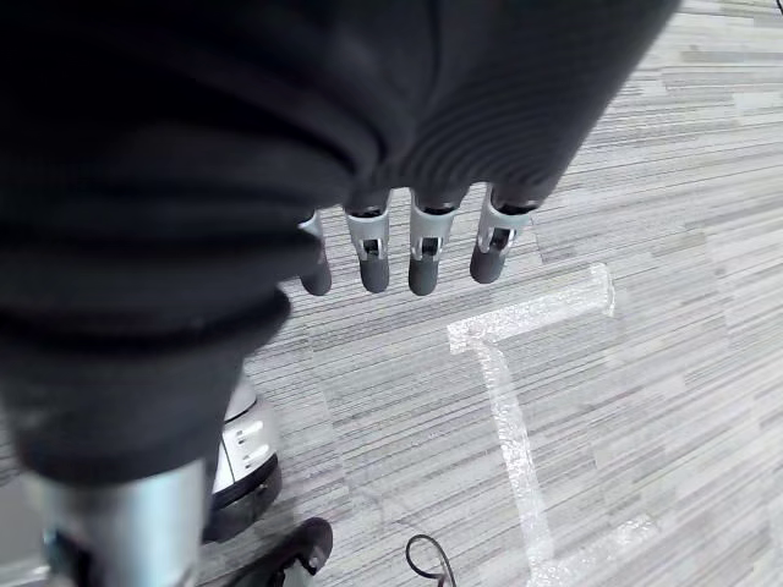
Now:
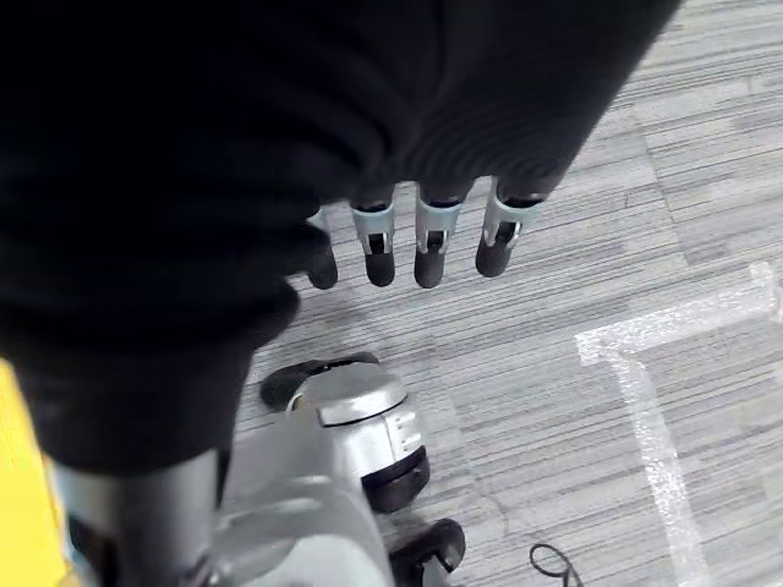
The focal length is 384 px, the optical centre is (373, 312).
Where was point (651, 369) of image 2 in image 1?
[508, 357]
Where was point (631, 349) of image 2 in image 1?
[494, 338]
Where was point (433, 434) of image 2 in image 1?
[303, 430]
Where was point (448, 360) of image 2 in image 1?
[322, 351]
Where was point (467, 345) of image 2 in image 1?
[343, 335]
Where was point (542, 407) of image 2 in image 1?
[414, 396]
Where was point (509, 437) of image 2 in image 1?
[382, 427]
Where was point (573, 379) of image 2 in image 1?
[443, 367]
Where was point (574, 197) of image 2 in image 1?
hidden
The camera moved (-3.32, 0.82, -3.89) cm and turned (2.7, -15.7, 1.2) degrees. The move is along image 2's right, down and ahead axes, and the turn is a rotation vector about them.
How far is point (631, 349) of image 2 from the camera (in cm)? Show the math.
In image 1: (494, 338)
Lens distortion: small
Without the rotation = (494, 338) rotated by (-2.7, 15.7, -1.2) degrees = (626, 357)
Parallax in y = 357 - 349 = 8 px, too small to triangulate
Depth by eye ≈ 56.5 cm
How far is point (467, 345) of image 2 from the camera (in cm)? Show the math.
In image 1: (343, 335)
Lens distortion: small
Without the rotation = (343, 335) rotated by (-2.7, 15.7, -1.2) degrees = (450, 353)
Parallax in x = 450 - 467 = -17 px
Pixels from centre = 450 - 373 = 77 px
Depth = (focal length × move right - pixels from centre × move ahead) / parallax = (384 × (-3.32) - 77 × (-3.89)) / (-17) = (-1274.88 - (-299.53)) / (-17) = -975.35 / (-17) = 57.4 cm
